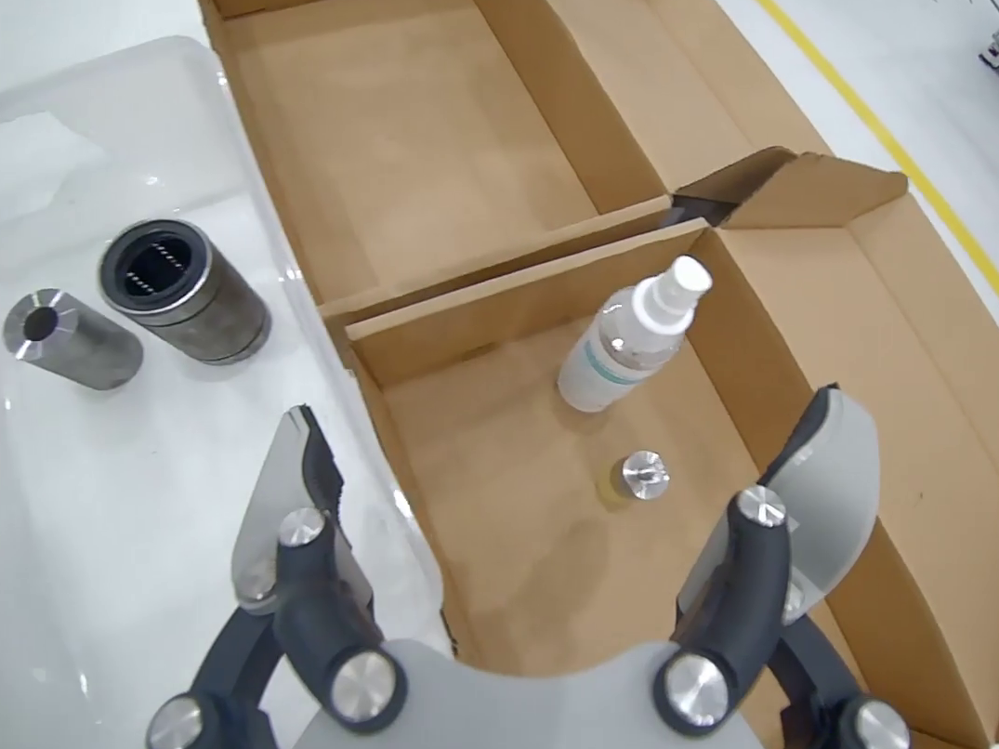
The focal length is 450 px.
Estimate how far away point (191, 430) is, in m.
0.244
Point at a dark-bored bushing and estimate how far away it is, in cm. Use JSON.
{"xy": [184, 287], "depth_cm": 19.6}
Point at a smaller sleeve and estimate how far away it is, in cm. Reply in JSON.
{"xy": [68, 339], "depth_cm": 19.9}
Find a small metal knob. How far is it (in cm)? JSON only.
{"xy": [645, 475], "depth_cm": 22.7}
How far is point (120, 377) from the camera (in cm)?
23.9
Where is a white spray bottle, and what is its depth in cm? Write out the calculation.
Pixel: (629, 347)
Edge pixels: (604, 303), (664, 364)
Span in the image = sqrt((664 - 604)^2 + (364 - 303)^2) = 86 px
Physical span: about 3.8 cm
Depth = focal length * physical span / span in the image = 450 * 3.8 / 86 = 19.9 cm
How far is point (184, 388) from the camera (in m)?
0.250
